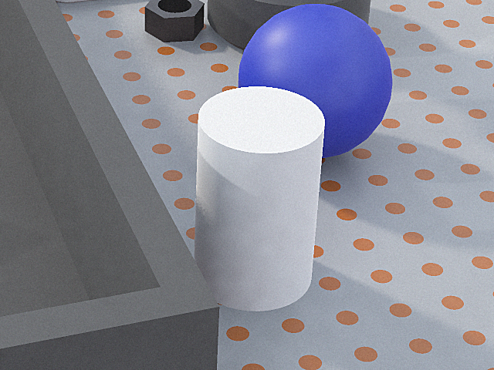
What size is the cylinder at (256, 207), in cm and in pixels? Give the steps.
Real size ≈ 8.4 cm
Opposite edges: (250, 311), (263, 87)
Size in pixels = √((263 - 250)² + (311 - 87)²) = 224 px
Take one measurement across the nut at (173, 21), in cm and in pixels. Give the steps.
Real size ≈ 2.8 cm
Opposite edges: (145, 21), (203, 21)
Size in pixels = 203 - 145 = 58 px
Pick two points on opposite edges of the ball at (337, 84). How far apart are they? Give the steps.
Real size ≈ 6.3 cm
Opposite edges: (264, 23), (380, 120)
Size in pixels = √((380 - 264)² + (120 - 23)²) = 151 px
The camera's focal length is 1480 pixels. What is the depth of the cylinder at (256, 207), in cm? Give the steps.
Depth = focal length × real size / size in pixels = 1480 × 8.4 / 224 = 55.5 cm
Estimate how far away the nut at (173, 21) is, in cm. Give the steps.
Depth = focal length × real size / size in pixels = 1480 × 2.8 / 58 = 71.4 cm
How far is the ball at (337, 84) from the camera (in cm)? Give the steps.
Depth = focal length × real size / size in pixels = 1480 × 6.3 / 151 = 61.7 cm
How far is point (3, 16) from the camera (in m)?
0.632
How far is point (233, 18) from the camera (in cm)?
70.8
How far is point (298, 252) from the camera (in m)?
0.546
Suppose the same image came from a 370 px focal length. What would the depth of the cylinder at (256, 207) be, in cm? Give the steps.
Depth = focal length × real size / size in pixels = 370 × 8.4 / 224 = 13.9 cm
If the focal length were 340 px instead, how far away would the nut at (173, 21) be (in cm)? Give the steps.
Depth = focal length × real size / size in pixels = 340 × 2.8 / 58 = 16.4 cm
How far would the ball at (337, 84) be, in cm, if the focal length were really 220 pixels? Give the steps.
Depth = focal length × real size / size in pixels = 220 × 6.3 / 151 = 9.2 cm
